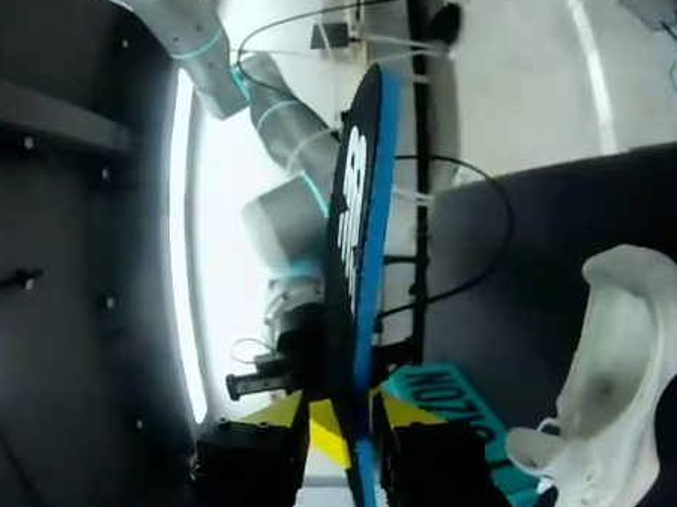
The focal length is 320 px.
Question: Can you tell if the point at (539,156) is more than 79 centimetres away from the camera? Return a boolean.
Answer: true

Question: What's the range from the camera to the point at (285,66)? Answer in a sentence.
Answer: From where the picture was taken, the point at (285,66) is about 289 centimetres away.

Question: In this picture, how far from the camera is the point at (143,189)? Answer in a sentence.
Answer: The z-distance from the camera to the point at (143,189) is 276 centimetres.

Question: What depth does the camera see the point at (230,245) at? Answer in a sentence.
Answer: From where the picture was taken, the point at (230,245) is about 313 centimetres away.

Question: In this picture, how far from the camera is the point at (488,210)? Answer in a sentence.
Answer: The camera sees the point at (488,210) at a depth of 52 centimetres.

